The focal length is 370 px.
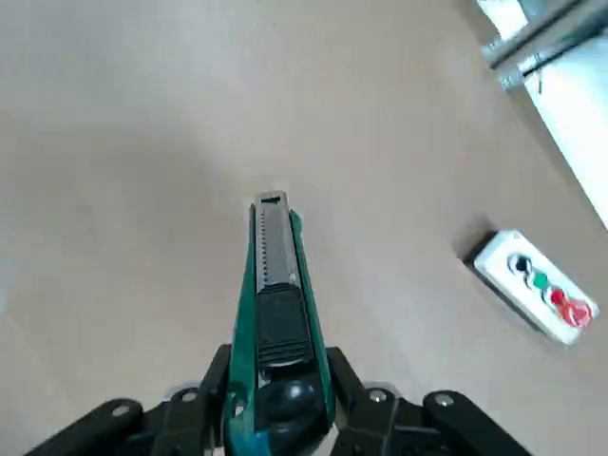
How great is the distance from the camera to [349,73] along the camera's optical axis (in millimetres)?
562

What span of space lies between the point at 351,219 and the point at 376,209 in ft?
0.136

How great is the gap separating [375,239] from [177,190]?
0.311 m

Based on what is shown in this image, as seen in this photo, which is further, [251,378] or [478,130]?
[478,130]

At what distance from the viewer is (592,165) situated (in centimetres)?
58.3

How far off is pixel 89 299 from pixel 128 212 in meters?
0.144

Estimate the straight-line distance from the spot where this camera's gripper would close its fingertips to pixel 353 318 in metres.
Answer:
0.429

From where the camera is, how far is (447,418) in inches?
3.72

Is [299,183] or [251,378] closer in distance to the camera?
[251,378]

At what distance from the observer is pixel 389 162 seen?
56.7 centimetres

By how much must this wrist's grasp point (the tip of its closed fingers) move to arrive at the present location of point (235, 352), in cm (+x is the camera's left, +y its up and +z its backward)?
(1.7, 1.0, 2.3)

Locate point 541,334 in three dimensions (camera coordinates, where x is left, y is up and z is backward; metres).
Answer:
(-0.376, -0.168, -0.582)

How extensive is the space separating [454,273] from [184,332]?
426 millimetres

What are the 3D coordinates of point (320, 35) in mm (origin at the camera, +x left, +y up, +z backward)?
(-24, 297, -559)

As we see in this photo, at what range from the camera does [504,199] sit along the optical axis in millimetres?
576

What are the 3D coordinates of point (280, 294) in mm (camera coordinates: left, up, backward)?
(10, -26, -147)

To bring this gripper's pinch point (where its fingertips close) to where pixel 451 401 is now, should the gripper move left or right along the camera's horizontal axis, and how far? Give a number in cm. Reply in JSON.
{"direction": "right", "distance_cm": 4.9}

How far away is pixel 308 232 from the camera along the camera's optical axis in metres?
0.561

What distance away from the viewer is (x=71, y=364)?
1.802 ft

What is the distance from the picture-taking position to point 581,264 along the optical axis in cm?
58.4

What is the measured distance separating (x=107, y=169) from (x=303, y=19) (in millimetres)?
373

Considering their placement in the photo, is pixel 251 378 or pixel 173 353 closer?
pixel 251 378

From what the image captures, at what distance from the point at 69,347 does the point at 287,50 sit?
556mm

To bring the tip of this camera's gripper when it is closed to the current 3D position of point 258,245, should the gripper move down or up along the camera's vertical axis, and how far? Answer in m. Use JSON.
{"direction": "up", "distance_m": 0.047}

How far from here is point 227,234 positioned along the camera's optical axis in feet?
1.828
